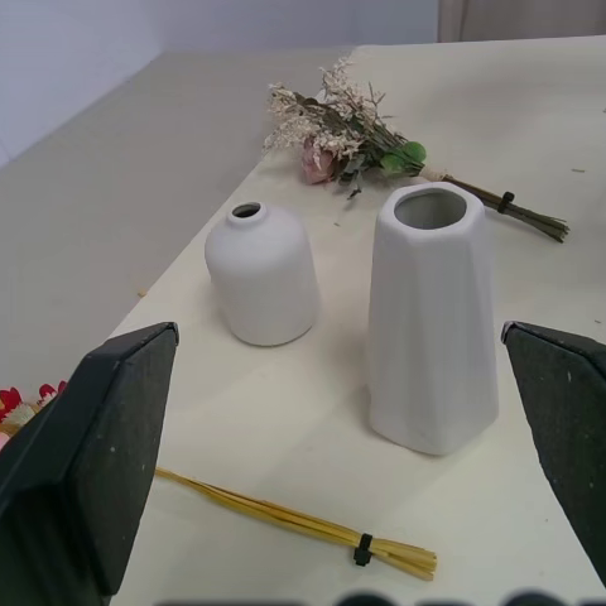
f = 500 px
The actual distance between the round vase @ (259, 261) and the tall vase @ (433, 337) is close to 4.3 inches.
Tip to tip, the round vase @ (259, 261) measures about 3.5 inches.
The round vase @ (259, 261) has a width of 2.4 inches.
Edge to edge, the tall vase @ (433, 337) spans 2.1 inches.
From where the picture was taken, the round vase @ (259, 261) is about 10.9 inches away.
